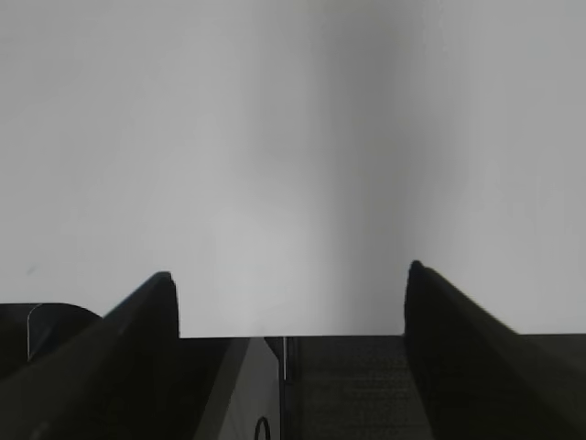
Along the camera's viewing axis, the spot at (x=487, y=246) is 286 millimetres out.
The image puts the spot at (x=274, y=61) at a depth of 284 millimetres.
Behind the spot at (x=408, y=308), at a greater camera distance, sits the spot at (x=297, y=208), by 171 millimetres.
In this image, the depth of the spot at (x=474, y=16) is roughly 280 millimetres.
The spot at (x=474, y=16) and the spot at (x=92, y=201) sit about 267 millimetres from each other.
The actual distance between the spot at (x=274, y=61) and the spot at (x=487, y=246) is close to 178 millimetres.
